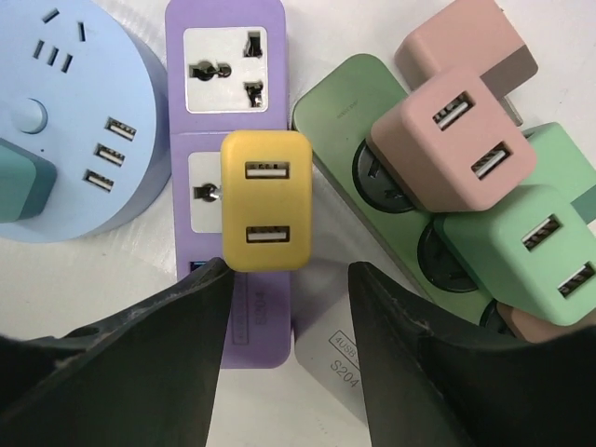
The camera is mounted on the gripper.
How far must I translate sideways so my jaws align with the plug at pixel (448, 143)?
Right 1.8 inches
